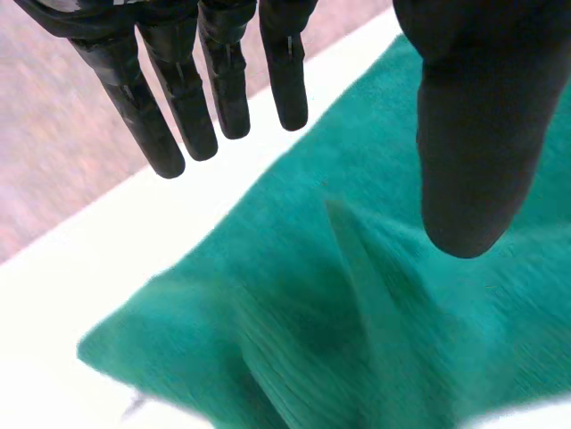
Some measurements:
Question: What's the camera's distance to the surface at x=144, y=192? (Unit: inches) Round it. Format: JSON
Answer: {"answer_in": 22}

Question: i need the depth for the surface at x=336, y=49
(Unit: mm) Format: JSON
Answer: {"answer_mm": 727}

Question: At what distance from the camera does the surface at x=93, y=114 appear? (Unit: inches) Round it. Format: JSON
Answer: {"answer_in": 24}

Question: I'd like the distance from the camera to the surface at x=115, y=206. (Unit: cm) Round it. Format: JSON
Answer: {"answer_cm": 58}

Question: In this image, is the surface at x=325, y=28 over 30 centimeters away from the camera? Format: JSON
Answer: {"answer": true}

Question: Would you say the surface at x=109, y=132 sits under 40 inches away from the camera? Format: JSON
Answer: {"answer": true}

